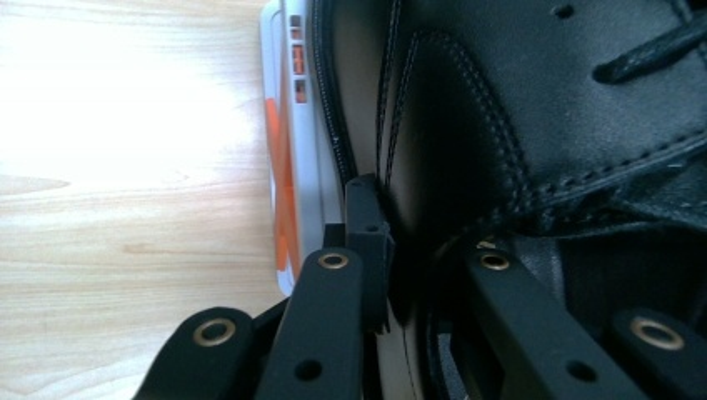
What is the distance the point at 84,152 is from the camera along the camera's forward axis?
0.276 meters

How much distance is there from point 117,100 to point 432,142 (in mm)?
291

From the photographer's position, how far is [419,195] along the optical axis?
0.084m

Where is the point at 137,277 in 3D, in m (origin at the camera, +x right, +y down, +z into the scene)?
(-0.175, 0.063, 0.292)

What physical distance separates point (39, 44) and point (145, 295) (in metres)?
0.205

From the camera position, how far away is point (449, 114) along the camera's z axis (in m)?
0.077

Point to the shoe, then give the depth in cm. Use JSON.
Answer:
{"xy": [534, 125], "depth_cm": 7.0}

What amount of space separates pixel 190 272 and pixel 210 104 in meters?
0.142

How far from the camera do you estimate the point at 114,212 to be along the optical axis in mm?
284

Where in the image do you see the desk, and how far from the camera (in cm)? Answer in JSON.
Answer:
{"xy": [125, 207], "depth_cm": 28.6}

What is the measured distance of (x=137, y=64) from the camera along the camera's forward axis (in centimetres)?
28.2

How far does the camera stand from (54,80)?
26.7 centimetres

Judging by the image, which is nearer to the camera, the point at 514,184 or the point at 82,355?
the point at 514,184

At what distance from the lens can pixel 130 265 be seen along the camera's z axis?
29.0cm

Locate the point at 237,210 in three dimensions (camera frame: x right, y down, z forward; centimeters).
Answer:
(-10.0, 0.9, 31.1)

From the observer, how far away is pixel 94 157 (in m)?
0.278

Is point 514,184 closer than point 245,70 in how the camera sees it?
Yes

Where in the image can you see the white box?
(284, 100)
